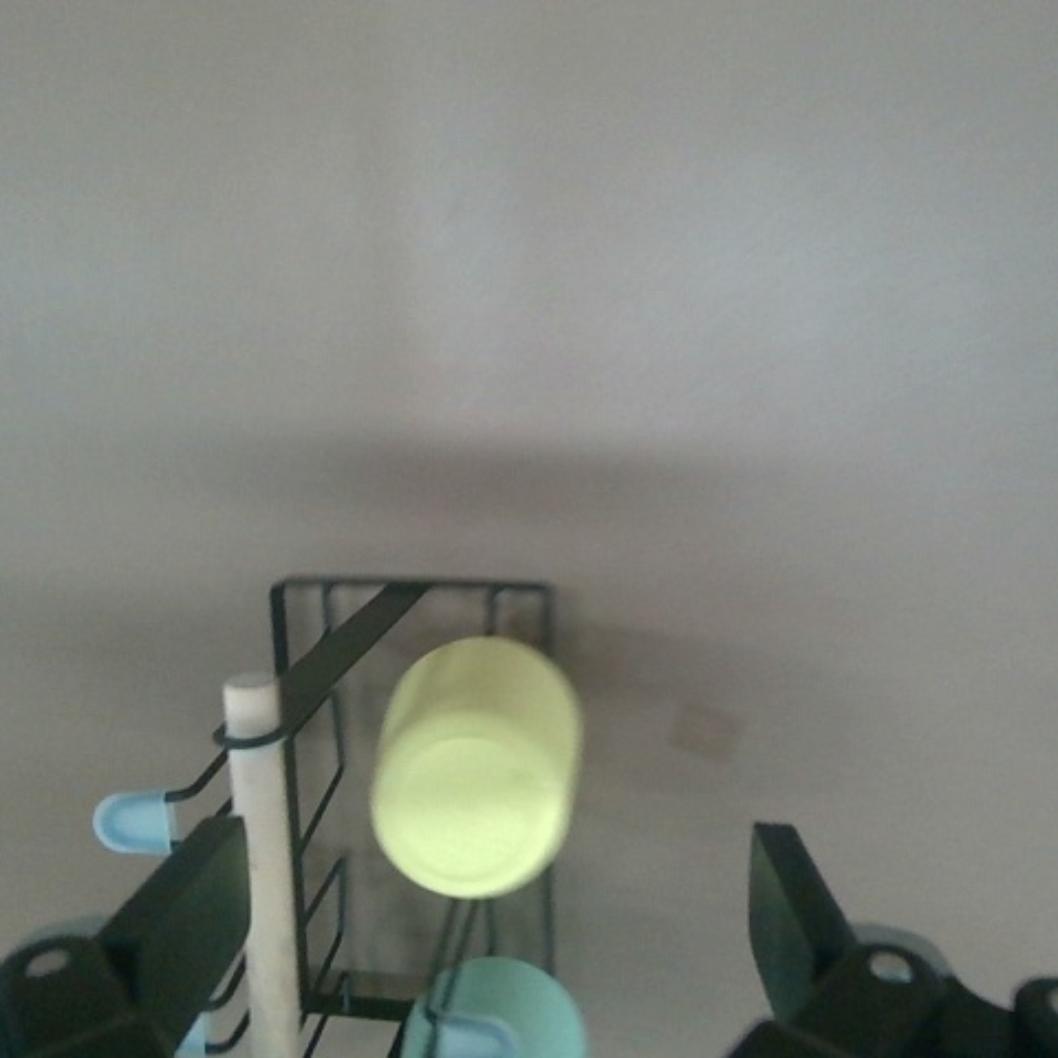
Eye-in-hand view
**Question:** Of the blue cup at x=135, y=821 and the yellow cup at x=483, y=726, which is physically wider? Return JSON.
**Answer:** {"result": "yellow cup"}

**Question:** What horizontal direction, left or right, takes the blue cup at x=135, y=821 to the yellow cup at x=483, y=726 in this picture? Return JSON.
**Answer:** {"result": "right"}

